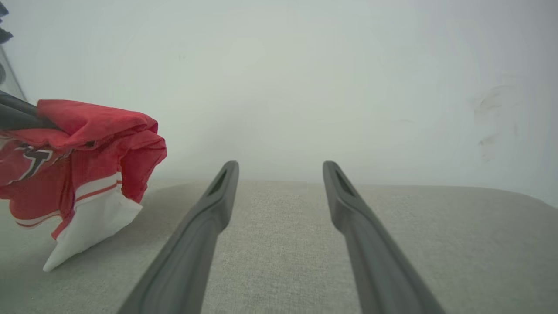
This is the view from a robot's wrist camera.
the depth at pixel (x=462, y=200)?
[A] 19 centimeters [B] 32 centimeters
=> [B] 32 centimeters
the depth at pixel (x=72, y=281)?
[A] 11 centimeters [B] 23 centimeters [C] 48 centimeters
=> [B] 23 centimeters
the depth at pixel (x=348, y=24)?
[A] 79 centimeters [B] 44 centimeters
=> [B] 44 centimeters
